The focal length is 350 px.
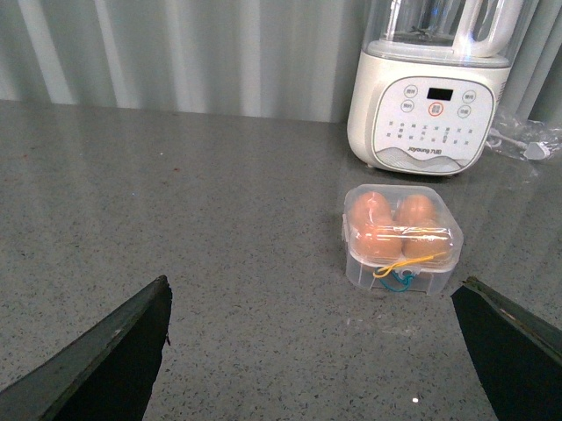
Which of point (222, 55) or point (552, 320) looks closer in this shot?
point (552, 320)

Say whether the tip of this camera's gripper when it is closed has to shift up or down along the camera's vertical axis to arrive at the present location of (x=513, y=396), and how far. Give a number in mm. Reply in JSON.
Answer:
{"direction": "down", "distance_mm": 20}

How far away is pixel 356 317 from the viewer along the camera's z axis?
0.299 metres

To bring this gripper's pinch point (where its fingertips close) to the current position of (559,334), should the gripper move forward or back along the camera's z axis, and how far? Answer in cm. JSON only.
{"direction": "back", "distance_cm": 2.7}

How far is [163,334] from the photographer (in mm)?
95

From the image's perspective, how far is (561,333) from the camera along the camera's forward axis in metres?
0.076

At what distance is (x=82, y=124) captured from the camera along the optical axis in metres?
0.683

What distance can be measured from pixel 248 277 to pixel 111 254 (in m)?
0.144

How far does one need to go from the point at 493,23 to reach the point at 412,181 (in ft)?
0.740

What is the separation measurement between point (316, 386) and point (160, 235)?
0.233 m

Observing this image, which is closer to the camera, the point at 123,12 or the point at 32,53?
the point at 123,12

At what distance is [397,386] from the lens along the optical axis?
0.811 feet

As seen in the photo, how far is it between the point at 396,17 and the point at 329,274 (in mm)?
385

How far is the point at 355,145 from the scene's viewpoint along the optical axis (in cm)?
54.9

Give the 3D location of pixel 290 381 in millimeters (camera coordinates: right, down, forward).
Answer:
(7, 117, 247)

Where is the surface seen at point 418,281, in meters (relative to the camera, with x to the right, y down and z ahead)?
(0.126, 0.060, 0.319)

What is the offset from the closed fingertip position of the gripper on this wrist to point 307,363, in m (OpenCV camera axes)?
(0.011, 0.088, 0.158)

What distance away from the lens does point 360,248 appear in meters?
0.313

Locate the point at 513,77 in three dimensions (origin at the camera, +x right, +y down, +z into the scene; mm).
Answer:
(453, -270, 676)

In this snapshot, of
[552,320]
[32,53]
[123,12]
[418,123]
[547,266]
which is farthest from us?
[32,53]

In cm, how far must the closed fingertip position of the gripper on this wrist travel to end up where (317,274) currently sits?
24.4

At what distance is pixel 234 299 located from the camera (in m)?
0.310

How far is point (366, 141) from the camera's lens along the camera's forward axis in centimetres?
51.7

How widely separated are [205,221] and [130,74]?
0.514 metres

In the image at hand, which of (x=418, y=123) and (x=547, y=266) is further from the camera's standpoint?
(x=418, y=123)

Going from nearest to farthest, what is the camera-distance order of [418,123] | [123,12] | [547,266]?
1. [547,266]
2. [418,123]
3. [123,12]

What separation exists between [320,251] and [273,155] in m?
0.264
